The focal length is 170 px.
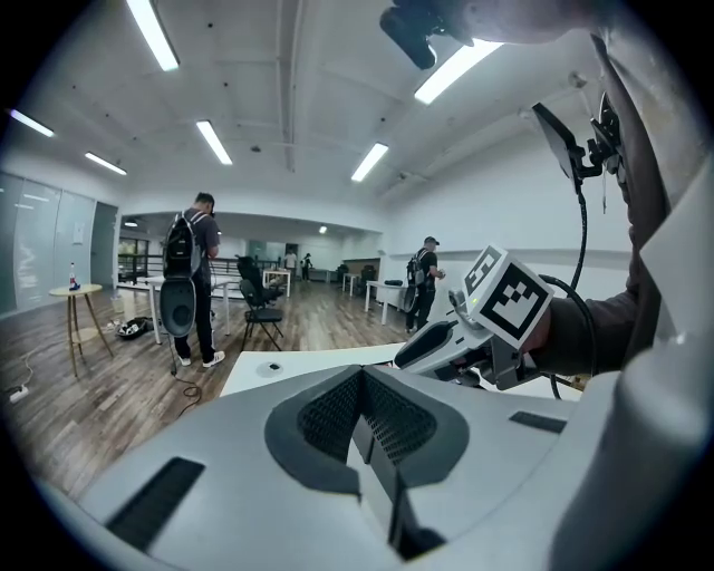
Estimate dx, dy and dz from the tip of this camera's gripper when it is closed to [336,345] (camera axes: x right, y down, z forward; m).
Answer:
(-0.315, 0.761, 2.001)

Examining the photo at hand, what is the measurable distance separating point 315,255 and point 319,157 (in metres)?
3.31

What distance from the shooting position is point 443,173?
2720mm

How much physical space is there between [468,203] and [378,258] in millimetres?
3441

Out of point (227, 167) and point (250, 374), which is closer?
point (250, 374)

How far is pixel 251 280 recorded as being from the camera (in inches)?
87.55

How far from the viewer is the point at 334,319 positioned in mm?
3120

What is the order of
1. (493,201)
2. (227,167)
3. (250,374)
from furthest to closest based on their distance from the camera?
(227,167)
(493,201)
(250,374)

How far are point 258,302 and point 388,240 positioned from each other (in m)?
3.60

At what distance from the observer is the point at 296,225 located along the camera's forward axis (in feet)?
17.62

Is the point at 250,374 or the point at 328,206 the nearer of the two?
the point at 250,374

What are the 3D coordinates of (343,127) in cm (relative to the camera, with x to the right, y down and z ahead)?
(-28.6, -263.5, 225.1)

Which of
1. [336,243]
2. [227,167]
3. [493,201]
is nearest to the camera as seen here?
[493,201]

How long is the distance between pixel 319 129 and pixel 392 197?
2662 mm

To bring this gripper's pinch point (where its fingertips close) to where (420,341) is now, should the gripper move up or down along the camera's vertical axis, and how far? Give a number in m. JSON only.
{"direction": "down", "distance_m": 0.029}

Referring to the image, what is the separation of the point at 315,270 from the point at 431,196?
4324 mm

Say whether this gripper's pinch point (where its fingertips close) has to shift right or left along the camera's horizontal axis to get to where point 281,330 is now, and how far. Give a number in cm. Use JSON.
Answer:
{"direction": "left", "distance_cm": 115.8}

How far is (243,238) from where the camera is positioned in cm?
469.4

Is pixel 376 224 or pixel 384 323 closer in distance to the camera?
pixel 384 323

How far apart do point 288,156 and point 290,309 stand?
334.2 centimetres

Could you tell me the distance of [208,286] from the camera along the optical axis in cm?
115.5

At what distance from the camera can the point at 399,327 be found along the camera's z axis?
302.0 centimetres

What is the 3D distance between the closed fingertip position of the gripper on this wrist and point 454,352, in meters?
0.10

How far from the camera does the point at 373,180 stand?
3840 mm

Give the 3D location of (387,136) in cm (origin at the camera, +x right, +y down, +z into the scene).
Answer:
(47.6, -251.6, 233.9)

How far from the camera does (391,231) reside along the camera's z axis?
177.77 inches

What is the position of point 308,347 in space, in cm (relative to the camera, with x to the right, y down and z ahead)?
(-63.1, 79.4, 194.8)
